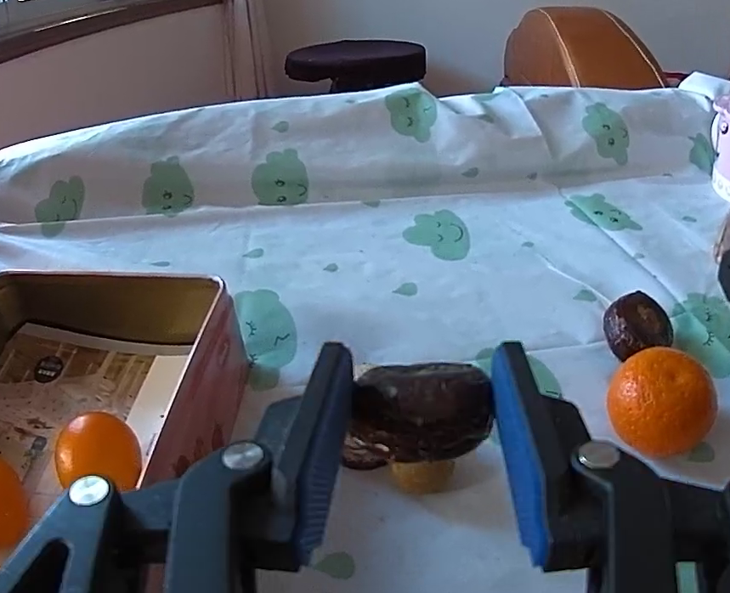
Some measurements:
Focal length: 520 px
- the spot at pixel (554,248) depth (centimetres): 31.8
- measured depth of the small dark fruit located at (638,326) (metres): 0.220
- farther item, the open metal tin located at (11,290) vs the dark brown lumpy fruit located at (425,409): open metal tin
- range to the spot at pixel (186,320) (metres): 0.247
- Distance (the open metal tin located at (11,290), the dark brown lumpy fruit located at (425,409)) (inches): 9.8
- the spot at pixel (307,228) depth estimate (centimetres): 35.8
